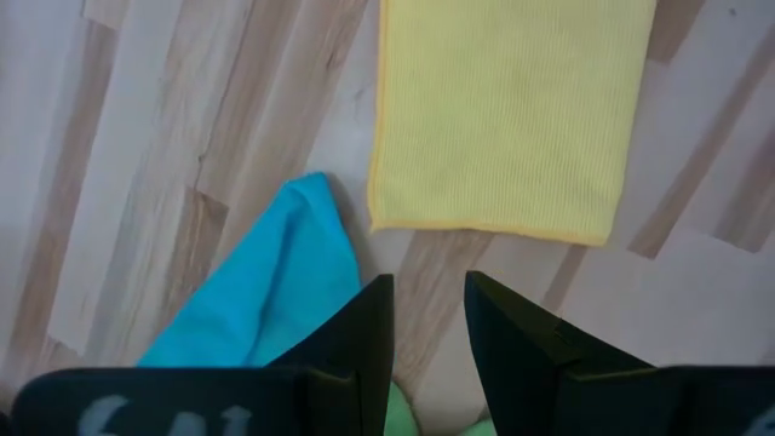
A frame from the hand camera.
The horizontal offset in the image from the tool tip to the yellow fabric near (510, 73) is 2.3 inches to the right.
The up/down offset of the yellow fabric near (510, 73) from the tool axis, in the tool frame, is 2.3 inches up.
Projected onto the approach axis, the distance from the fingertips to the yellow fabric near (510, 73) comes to 5.8 inches.
